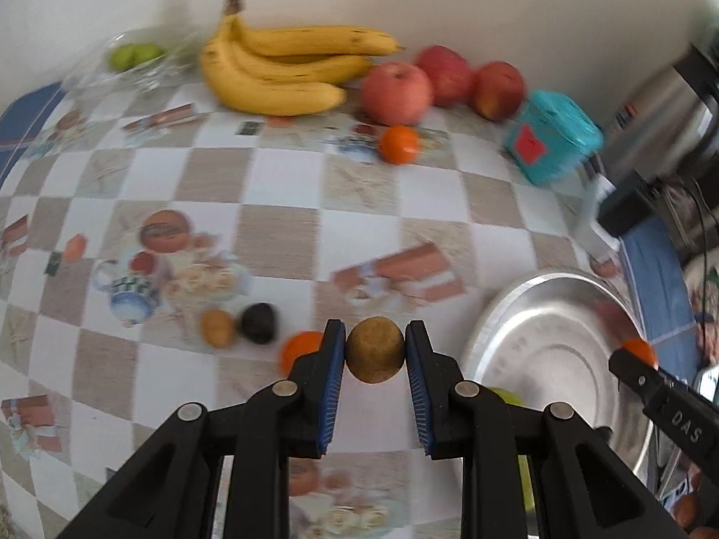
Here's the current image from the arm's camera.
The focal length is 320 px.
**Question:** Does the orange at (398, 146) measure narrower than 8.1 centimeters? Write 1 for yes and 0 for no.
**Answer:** 1

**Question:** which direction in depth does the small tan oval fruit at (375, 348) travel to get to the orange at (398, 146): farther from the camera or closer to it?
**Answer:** farther

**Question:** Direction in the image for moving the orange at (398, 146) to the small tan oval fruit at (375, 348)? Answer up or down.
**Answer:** down

